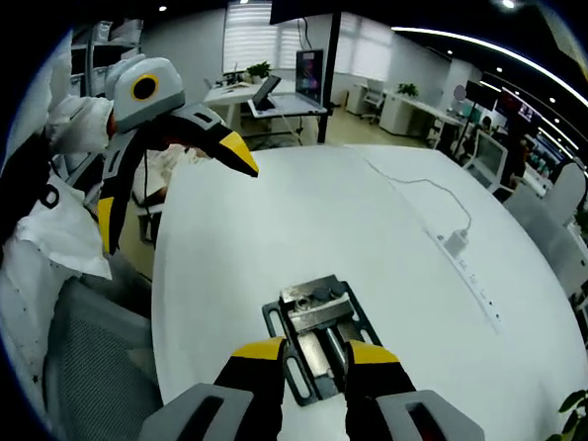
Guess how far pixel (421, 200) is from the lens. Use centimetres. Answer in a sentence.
The depth is 50.4cm.
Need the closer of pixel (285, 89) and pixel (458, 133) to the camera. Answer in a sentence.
The nearer one is pixel (285, 89).
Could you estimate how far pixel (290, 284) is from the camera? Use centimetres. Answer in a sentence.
That's 31.1cm.
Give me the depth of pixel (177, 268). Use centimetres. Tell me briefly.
31.8cm, roughly.
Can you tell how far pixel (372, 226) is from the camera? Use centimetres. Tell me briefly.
41.2cm from the camera.
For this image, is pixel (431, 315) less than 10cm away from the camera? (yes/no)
No
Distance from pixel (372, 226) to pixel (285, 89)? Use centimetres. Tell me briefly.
175.0cm or so.
